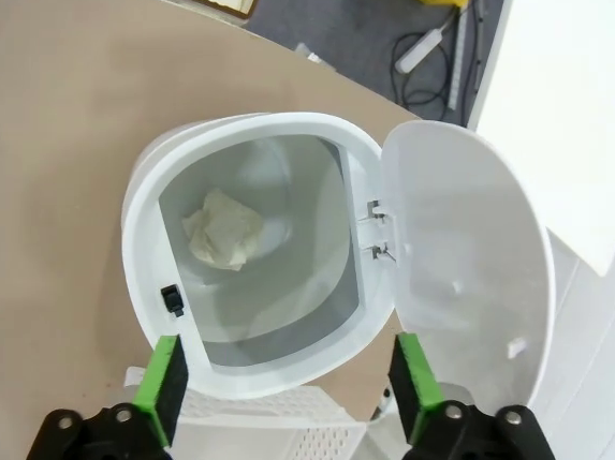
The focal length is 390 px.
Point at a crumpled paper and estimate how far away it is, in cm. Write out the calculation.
Location: (223, 230)
Endpoints: (199, 209), (251, 259)
Size in pixels = sqrt((251 - 199)**2 + (259 - 209)**2) = 72 px
Physical size ~ 5.2 cm
Depth = focal length * physical size / size in pixels = 390 * 5.2 / 72 = 28.2 cm
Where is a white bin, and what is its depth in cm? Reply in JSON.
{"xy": [148, 216], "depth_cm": 14.4}
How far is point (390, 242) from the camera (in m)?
0.182
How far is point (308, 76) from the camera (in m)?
0.288
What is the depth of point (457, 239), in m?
0.128
